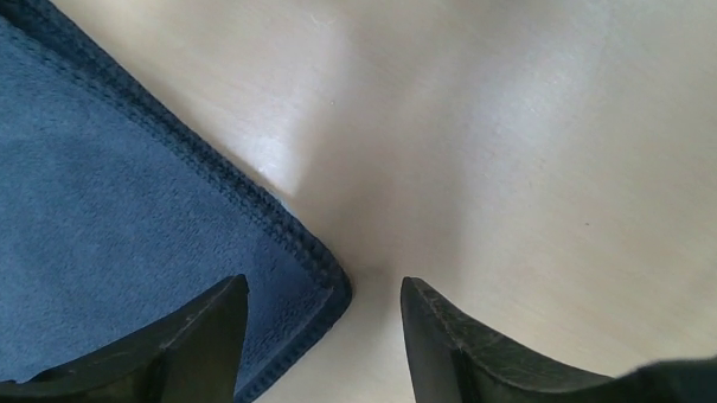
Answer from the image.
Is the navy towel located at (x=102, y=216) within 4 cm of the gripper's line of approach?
No.
